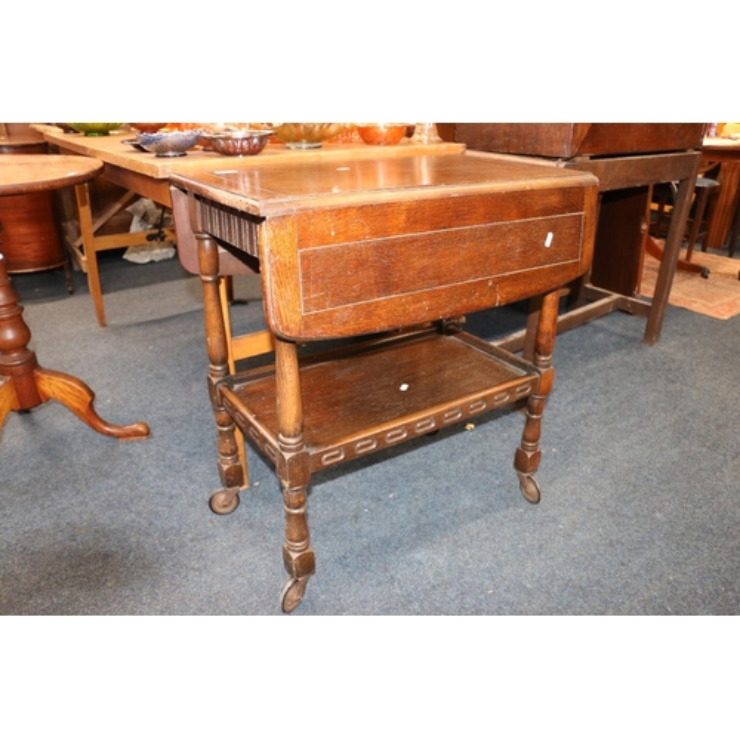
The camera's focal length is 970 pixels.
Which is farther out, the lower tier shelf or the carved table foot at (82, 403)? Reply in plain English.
The farther one is the carved table foot.

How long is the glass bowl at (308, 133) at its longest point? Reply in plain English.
0.6 ft or so.

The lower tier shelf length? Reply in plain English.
2.3 ft.

